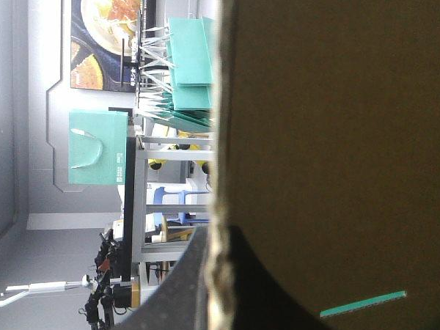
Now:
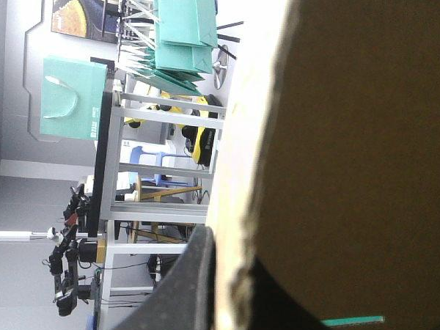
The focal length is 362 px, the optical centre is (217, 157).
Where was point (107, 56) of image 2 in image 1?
[124, 104]
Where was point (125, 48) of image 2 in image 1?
[143, 95]
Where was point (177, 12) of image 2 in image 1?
[189, 56]
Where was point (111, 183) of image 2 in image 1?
[140, 225]
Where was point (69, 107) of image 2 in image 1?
[95, 155]
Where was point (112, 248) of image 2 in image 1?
[145, 291]
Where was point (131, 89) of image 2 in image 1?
[149, 133]
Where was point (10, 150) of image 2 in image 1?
[37, 204]
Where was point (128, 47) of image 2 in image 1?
[146, 93]
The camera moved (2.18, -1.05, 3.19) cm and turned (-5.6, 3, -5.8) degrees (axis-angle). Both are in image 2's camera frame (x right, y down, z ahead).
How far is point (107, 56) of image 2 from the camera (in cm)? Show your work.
Same point in image 1: (124, 104)
Lens distortion: small
With the camera's turn undone = (124, 104) rotated by (5.6, -3, 5.8) degrees = (109, 56)
Parallax in x = 109 - 107 = 2 px, too small to triangulate
Depth ~ 659.1 cm
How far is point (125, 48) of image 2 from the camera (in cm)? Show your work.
Same point in image 1: (143, 95)
Lens distortion: small
With the camera's turn undone = (143, 95) rotated by (5.6, -3, 5.8) degrees = (130, 48)
Parallax in x = 130 - 125 = 5 px, too small to triangulate
Depth ~ 235.4 cm
